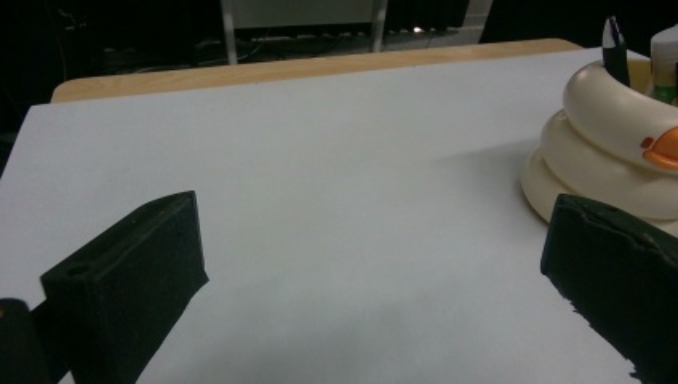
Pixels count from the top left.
### Distance of the holder near column 590, row 160 from camera < 400 millimeters? Reply YES or NO.
YES

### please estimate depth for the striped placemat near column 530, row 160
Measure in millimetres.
I can't tell, because I don't see any striped placemat.

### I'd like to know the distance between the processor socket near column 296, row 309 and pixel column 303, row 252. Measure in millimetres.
I can't spot any processor socket.

